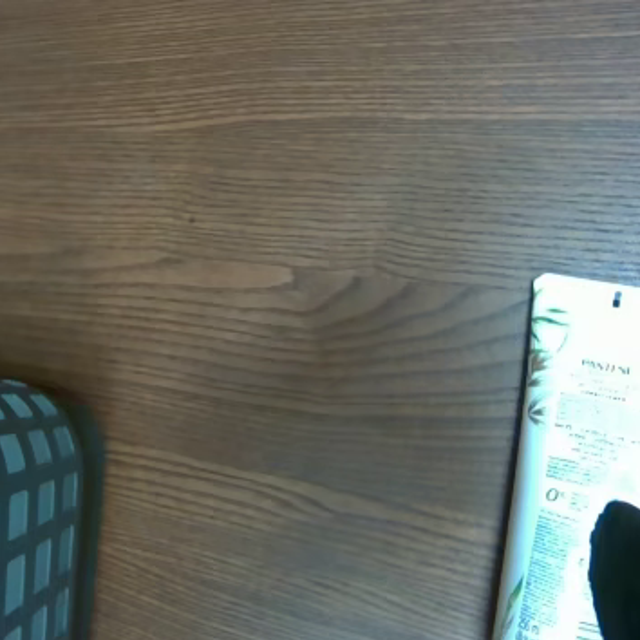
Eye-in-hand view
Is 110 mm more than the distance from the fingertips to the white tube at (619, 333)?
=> No.
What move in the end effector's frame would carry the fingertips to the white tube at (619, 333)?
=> 166 mm right, then 53 mm down, then 179 mm forward.
